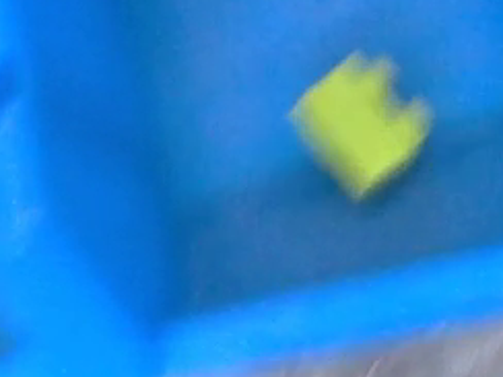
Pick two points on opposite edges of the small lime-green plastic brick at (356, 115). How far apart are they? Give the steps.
Real size ≈ 3.4 cm
Edges: (326, 78), (402, 170)
Size in pixels = √((402 − 326)² + (170 − 78)²) = 119 px
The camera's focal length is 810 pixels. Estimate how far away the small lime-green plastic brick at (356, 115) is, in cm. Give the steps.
Depth = focal length × real size / size in pixels = 810 × 3.4 / 119 = 23.1 cm
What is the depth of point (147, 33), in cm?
27.4
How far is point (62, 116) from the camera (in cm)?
18.6
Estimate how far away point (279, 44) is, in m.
0.262
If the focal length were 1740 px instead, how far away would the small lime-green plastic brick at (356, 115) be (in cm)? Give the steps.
Depth = focal length × real size / size in pixels = 1740 × 3.4 / 119 = 49.7 cm
